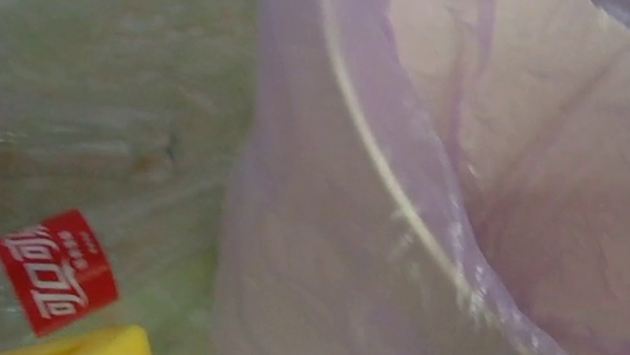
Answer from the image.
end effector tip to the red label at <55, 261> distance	27.6 centimeters
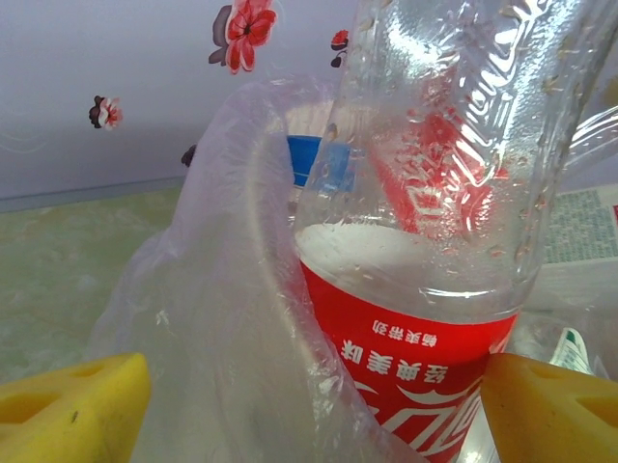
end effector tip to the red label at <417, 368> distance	2.6 centimeters
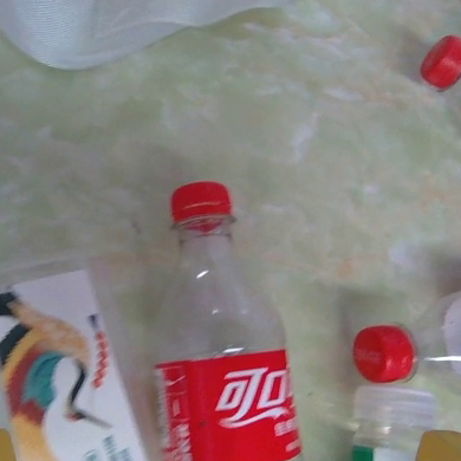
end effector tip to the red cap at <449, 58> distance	30.4 centimeters
